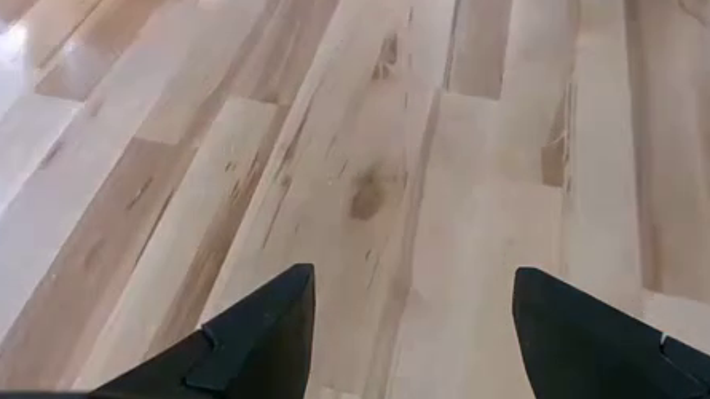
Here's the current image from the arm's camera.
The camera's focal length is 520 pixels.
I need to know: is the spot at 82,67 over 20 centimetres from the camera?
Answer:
yes
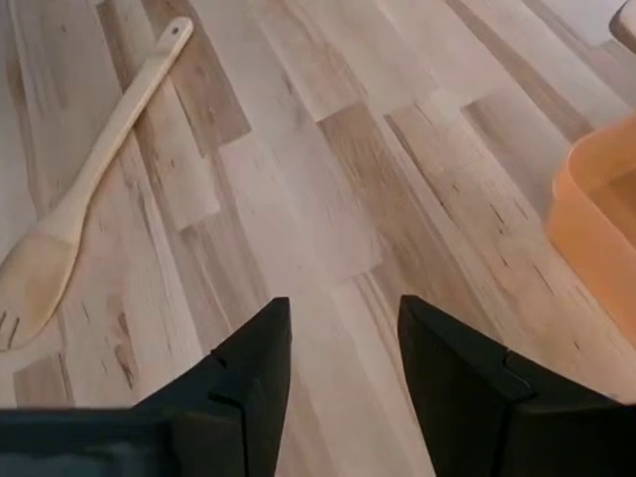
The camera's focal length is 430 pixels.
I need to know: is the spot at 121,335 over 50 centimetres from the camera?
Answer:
no
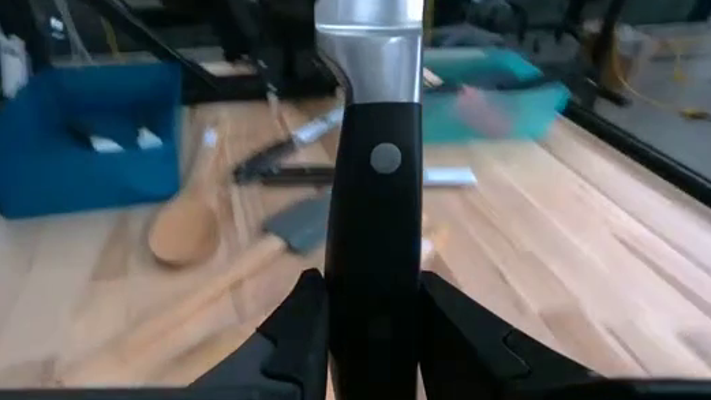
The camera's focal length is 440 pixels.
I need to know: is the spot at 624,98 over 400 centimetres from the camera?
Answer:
no
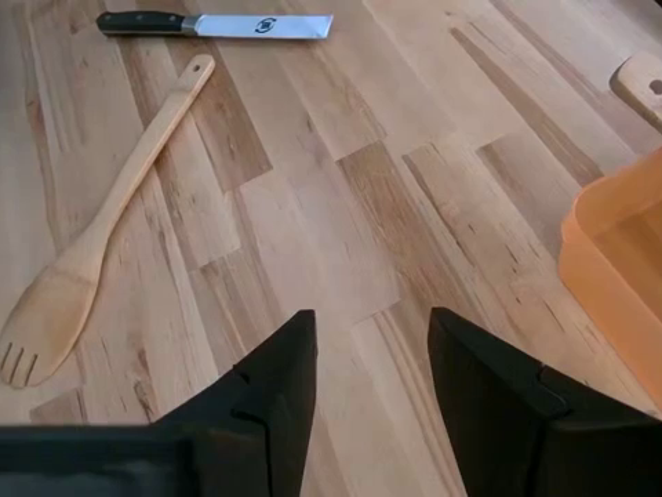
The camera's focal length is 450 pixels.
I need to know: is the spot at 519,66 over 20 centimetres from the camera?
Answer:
yes
